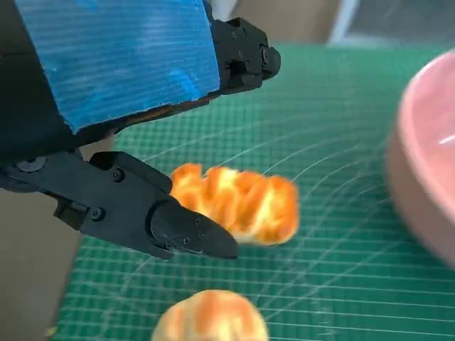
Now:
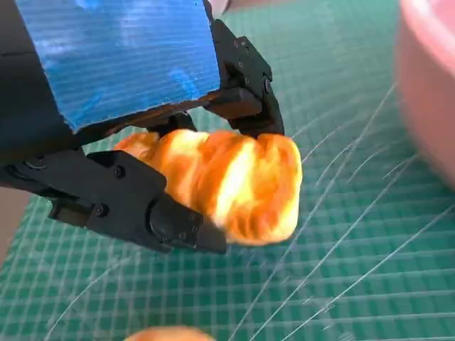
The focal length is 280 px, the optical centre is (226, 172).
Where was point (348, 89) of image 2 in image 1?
[352, 137]
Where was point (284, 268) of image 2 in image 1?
[291, 263]
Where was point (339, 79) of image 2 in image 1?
[347, 128]
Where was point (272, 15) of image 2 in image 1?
[301, 59]
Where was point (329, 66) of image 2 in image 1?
[341, 115]
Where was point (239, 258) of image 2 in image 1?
[261, 251]
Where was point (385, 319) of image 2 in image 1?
[352, 302]
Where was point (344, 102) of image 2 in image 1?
[348, 147]
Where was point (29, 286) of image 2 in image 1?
[107, 251]
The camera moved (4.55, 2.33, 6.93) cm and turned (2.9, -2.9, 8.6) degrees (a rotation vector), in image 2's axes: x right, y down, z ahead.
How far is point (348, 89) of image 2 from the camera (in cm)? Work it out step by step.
In image 1: (352, 137)
Lens distortion: small
With the camera's turn undone = (352, 137) rotated by (-2.9, 2.9, -8.6) degrees = (363, 131)
Disparity in y = 131 - 89 = 42 px
Pixels from centre = 131 - 172 = -41 px
Depth = (focal length · move down - pixels from centre · move ahead) / disparity = (280 · 2.33 - (-41) · 6.93) / 42 = (652.4 - (-284.13)) / 42 = 936.53 / 42 = 22.3 cm
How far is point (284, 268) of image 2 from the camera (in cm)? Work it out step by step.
In image 1: (291, 263)
Lens distortion: small
With the camera's turn undone = (291, 263) rotated by (-2.9, 2.9, -8.6) degrees = (322, 268)
Disparity in x = 322 - 284 = 38 px
Pixels from centre = 322 - 226 = 96 px
Depth = (focal length · move right - pixels from centre · move ahead) / disparity = (280 · 4.55 - 96 · 6.93) / 38 = (1274 - 665.28) / 38 = 608.72 / 38 = 16.0 cm
